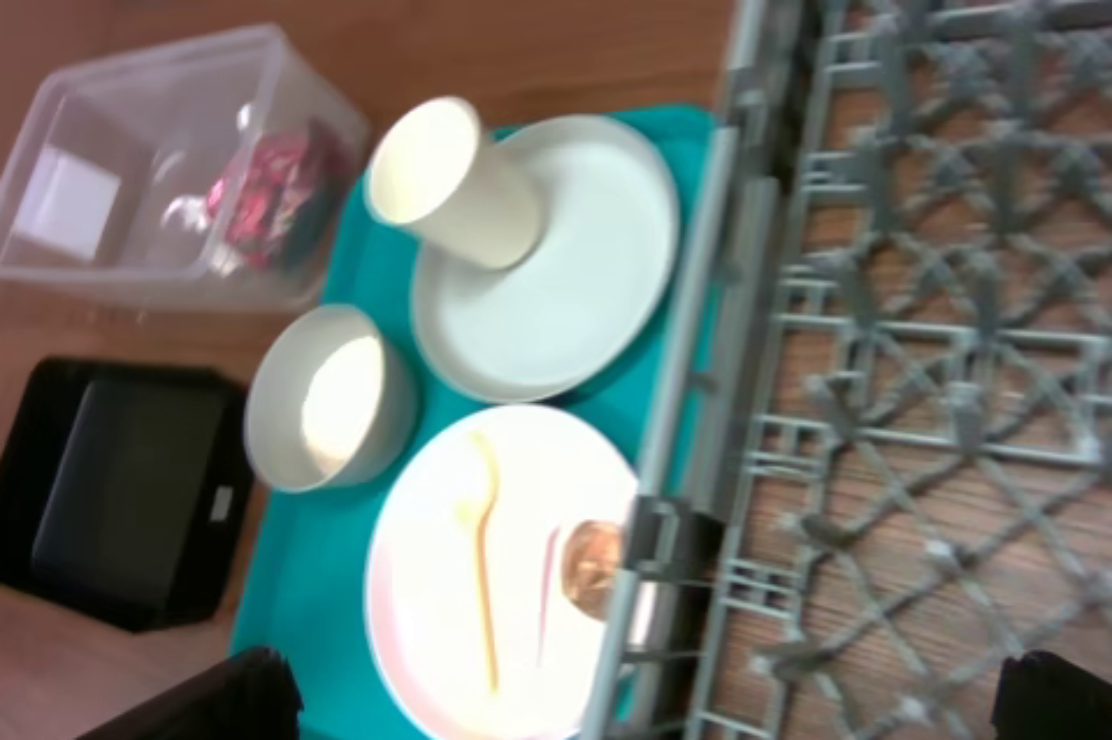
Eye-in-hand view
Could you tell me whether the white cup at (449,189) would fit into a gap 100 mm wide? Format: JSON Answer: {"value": true}
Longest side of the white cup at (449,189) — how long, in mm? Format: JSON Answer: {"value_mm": 100}
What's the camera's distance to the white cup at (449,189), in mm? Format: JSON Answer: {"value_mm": 416}
